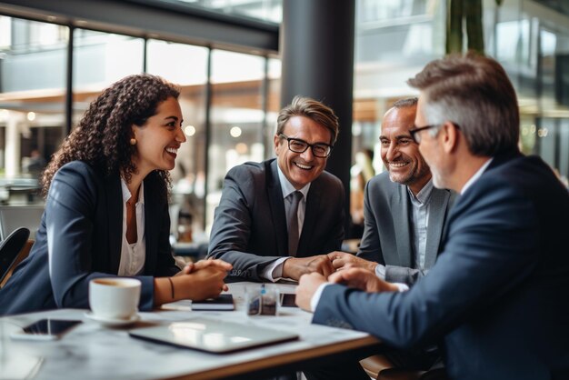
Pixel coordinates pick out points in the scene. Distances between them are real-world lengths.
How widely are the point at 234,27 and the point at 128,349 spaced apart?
23.7 ft

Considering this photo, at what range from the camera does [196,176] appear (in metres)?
9.24

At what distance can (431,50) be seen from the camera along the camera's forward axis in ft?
38.7

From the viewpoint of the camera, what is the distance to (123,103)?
2.38m

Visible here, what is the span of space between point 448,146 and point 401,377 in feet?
2.38

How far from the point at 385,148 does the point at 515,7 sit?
31.4 feet

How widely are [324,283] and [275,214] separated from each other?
102 centimetres

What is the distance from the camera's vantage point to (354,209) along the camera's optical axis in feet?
28.2

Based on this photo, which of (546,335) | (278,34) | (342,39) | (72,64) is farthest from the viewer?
(278,34)

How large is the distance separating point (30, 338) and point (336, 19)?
12.1ft

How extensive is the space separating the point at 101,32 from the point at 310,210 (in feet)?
17.2

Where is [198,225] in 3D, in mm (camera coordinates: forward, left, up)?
(9039, 1142, -465)

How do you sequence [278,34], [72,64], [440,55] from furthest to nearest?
1. [440,55]
2. [278,34]
3. [72,64]

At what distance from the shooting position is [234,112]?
979 cm

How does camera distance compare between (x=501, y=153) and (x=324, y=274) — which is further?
(x=324, y=274)

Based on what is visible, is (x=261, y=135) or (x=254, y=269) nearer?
(x=254, y=269)

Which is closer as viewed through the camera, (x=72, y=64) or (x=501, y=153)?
(x=501, y=153)

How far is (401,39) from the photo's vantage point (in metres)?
12.2

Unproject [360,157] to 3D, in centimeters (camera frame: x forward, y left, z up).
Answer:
(884, -99, 42)

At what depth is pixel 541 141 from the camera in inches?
496

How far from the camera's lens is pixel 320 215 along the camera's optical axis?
115 inches

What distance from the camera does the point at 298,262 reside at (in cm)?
238

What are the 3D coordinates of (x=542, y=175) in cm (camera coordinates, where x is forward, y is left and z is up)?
(168, -64, 4)
